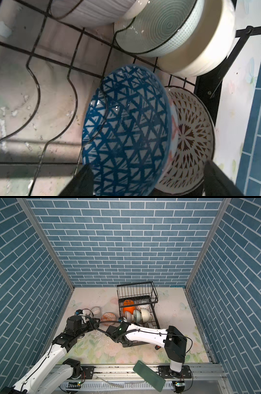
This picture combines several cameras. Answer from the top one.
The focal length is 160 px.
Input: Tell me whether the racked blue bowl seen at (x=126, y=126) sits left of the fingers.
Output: Yes
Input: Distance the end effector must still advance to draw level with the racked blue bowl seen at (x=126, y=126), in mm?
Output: Something like 74 millimetres.
